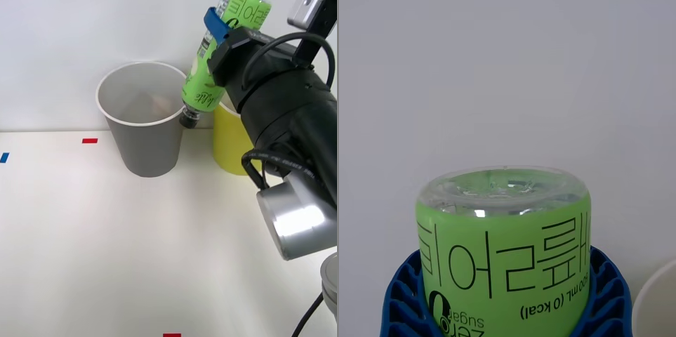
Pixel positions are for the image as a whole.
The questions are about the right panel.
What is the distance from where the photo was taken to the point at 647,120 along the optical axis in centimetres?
31.1

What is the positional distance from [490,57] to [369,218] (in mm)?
281

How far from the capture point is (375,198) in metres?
0.390

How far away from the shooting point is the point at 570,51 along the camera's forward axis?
1.019 feet

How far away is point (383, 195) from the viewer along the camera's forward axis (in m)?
0.388

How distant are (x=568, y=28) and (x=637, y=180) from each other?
0.193 metres

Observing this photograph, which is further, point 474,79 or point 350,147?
point 350,147

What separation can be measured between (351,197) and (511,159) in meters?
0.239

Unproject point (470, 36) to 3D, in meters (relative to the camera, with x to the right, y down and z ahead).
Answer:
(-0.045, -0.163, 0.329)

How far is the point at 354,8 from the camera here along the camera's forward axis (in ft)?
1.143

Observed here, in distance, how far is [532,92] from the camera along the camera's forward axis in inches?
12.96

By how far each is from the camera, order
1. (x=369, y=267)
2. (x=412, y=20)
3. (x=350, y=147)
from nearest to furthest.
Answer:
(x=412, y=20) < (x=350, y=147) < (x=369, y=267)

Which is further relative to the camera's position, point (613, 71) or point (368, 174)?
point (368, 174)

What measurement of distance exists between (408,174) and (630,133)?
11.36 inches

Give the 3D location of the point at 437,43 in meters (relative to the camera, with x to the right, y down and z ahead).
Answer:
(-0.089, -0.158, 0.339)

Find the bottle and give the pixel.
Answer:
(503, 267)

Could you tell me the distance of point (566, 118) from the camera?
0.328 meters

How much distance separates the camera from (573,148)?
33.4 cm
